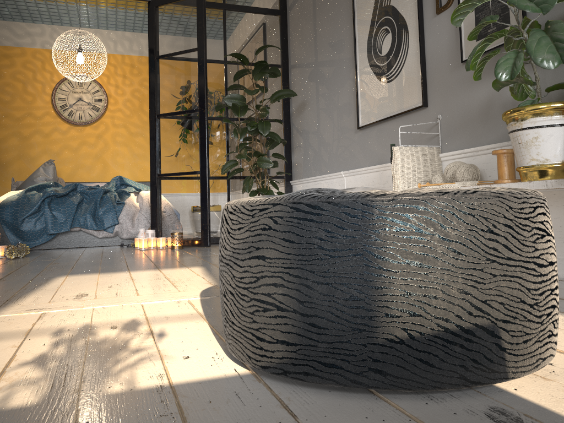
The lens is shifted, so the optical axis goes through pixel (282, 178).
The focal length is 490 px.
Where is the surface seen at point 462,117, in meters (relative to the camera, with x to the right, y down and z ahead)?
(0.96, -0.32, 2.58)

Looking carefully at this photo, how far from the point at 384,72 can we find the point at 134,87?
481 centimetres

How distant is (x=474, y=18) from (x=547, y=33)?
770 millimetres

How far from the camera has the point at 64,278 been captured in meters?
2.47

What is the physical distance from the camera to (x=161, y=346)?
3.78 ft

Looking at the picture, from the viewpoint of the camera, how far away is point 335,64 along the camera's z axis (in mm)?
4013

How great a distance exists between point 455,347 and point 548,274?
251mm

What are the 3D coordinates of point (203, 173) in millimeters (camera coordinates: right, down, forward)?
(-686, -39, 4261)

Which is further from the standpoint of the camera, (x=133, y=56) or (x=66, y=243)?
(x=133, y=56)

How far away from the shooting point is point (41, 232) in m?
4.54

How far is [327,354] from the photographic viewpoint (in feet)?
2.64

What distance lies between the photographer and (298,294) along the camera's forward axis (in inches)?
32.6

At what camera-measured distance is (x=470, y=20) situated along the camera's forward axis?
8.17 ft

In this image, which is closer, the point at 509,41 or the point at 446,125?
the point at 509,41

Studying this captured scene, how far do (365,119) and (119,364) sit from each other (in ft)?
9.12

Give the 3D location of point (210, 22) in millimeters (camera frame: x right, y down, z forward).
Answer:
(-704, -1540, 4813)

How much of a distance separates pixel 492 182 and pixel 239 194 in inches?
111

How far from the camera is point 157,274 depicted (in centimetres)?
253

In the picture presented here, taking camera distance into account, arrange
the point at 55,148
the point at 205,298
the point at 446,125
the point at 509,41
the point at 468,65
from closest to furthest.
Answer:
the point at 205,298
the point at 468,65
the point at 509,41
the point at 446,125
the point at 55,148

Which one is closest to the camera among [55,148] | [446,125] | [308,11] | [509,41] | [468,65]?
[468,65]

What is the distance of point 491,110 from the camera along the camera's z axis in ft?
7.83

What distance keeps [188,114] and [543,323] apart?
12.6 ft

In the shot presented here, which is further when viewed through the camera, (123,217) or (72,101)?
(72,101)
